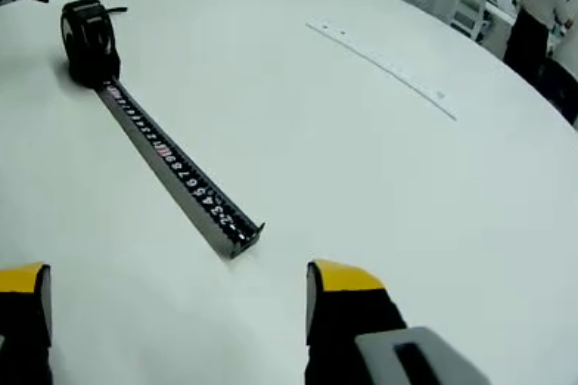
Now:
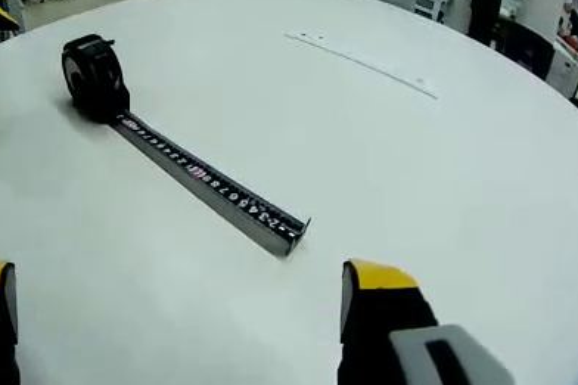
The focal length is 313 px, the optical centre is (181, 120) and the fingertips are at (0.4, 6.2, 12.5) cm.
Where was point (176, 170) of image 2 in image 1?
[144, 145]
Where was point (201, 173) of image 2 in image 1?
[166, 152]
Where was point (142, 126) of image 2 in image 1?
[124, 95]
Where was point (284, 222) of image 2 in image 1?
[237, 221]
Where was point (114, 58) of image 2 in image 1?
[107, 23]
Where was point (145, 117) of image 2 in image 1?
[130, 87]
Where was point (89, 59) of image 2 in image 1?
[80, 21]
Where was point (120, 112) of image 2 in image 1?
[107, 79]
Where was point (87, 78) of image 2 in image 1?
[78, 41]
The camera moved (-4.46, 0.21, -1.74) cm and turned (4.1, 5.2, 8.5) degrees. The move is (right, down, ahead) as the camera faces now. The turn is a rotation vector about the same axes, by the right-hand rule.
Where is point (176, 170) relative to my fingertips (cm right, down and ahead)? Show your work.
Same point in image 1: (144, 145)
Lens distortion: small
Without the rotation = (144, 145) rotated by (-4.1, -5.2, -8.5) degrees = (120, 176)
Disparity in x = 120 - 176 = -56 px
Pixels from centre = 120 - 181 = -61 px
Depth = (focal length * move right - pixels from centre * move ahead) / disparity = (313 * (-4.46) - (-61) * (-1.74)) / (-56) = (-1395.98 - 106.14) / (-56) = -1502.12 / (-56) = 26.8 cm
Right of the camera = (x - centre x) * depth / focal length = (176 - 181) * 26.8 / 313 = -0.4 cm
Down from the camera = (y - centre y) * depth / focal length = (170 - 120) * 26.8 / 313 = 4.3 cm
Offset = (right, down, depth) - fingertips = (-0.4, 4.3, 26.8) - (0.4, 6.2, 12.5) = (-0.8, -1.9, 14.3) cm
Between the fingers? no
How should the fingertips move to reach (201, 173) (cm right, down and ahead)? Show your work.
Same point in image 1: (166, 152)
Lens distortion: small
Without the rotation = (166, 152) rotated by (-4.1, -5.2, -8.5) degrees = (144, 179)
Disparity in x = 144 - 201 = -57 px
Pixels from centre = 144 - 181 = -37 px
Depth = (focal length * move right - pixels from centre * move ahead) / disparity = (313 * (-4.46) - (-37) * (-1.74)) / (-57) = (-1395.98 - 64.38) / (-57) = -1460.36 / (-57) = 25.6 cm
Right of the camera = (x - centre x) * depth / focal length = (201 - 181) * 25.6 / 313 = 1.6 cm
Down from the camera = (y - centre y) * depth / focal length = (173 - 120) * 25.6 / 313 = 4.3 cm
Offset = (right, down, depth) - fingertips = (1.6, 4.3, 25.6) - (0.4, 6.2, 12.5) = (1.2, -1.9, 13.1) cm
Between the fingers? no
